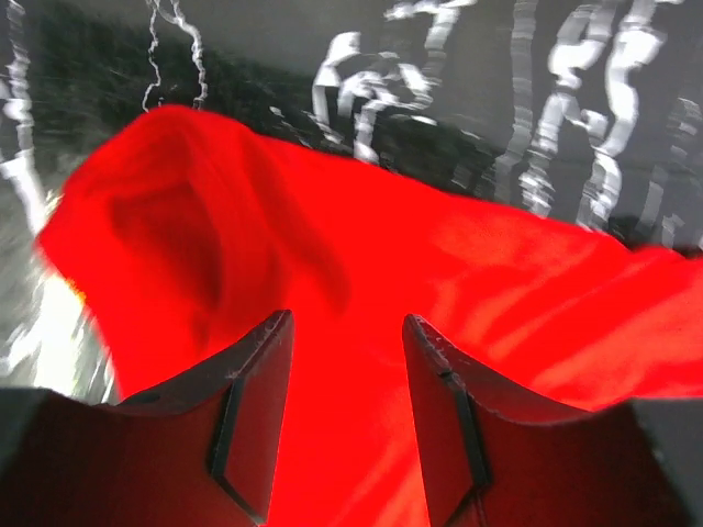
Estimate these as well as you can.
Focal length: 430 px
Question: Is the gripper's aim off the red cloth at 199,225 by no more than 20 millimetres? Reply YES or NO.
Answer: NO

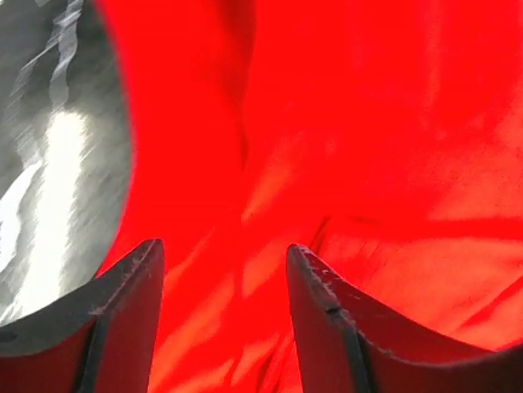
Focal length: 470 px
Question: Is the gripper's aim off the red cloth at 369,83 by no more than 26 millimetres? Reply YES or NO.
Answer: NO

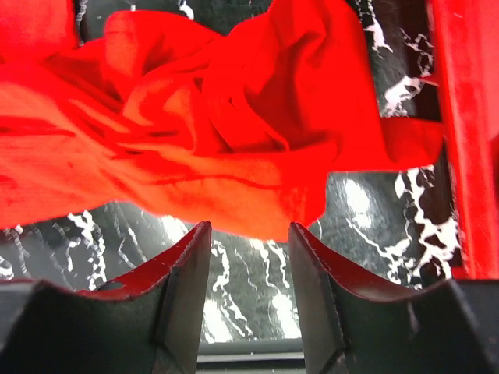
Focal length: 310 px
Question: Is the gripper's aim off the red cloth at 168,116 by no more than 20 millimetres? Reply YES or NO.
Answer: NO

